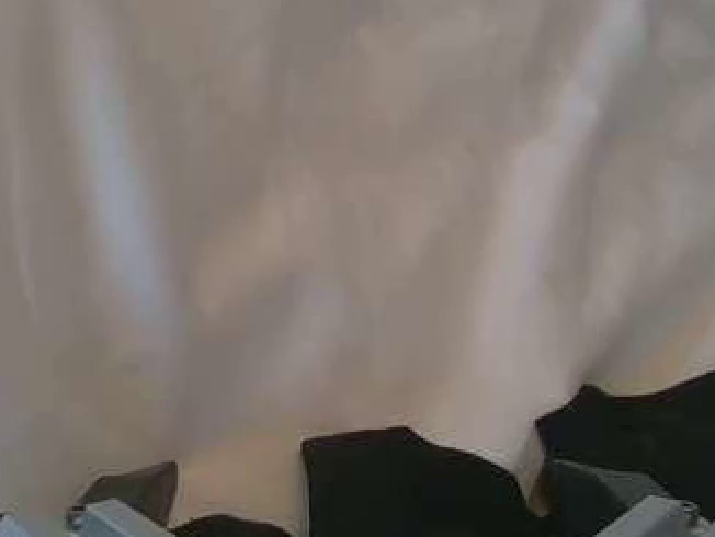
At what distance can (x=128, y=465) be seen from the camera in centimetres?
19.1

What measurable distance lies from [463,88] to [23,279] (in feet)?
0.967

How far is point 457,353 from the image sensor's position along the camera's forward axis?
11.79 inches

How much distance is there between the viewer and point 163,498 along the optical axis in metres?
0.184

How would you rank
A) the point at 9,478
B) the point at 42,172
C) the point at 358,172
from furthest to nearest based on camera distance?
the point at 358,172
the point at 42,172
the point at 9,478

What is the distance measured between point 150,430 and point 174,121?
100mm

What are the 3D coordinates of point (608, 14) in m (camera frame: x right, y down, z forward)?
(0.195, -0.198, 0.684)

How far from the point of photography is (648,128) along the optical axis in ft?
1.834

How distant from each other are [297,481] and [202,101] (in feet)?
0.413

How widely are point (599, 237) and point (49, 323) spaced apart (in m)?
0.296

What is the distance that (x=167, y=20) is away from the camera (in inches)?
11.09

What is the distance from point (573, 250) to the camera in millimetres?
395

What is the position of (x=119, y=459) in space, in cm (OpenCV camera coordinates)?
(-5.3, 4.3, 19.0)

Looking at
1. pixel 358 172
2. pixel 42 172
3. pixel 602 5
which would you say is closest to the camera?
pixel 42 172

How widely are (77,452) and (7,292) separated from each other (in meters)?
0.038

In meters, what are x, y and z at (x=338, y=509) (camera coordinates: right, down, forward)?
(-0.005, 0.062, 0.220)

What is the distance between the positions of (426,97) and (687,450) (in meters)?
0.194

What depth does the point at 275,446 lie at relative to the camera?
0.224m

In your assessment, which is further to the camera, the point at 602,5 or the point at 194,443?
the point at 602,5

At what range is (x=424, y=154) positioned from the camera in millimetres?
380

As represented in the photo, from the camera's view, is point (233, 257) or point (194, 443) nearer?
point (194, 443)

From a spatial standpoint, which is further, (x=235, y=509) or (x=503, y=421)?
(x=503, y=421)

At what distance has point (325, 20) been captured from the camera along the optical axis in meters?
0.379
